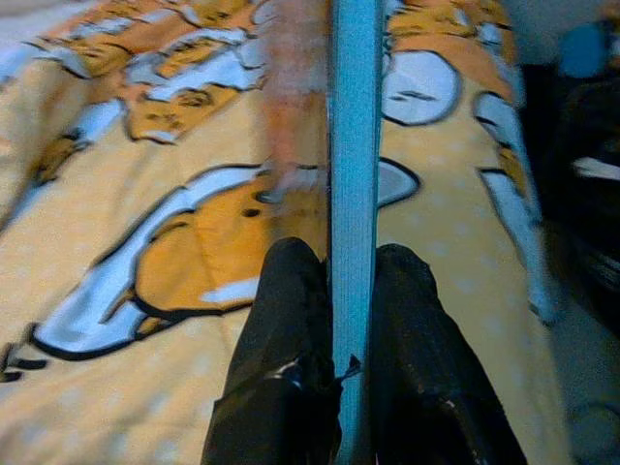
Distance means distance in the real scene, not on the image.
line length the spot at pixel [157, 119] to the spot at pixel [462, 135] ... 323 millimeters
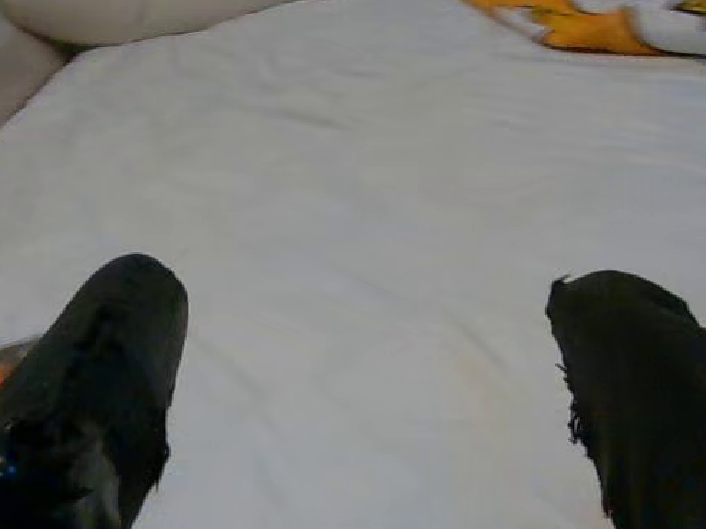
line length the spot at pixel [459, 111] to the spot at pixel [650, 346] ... 525 millimeters
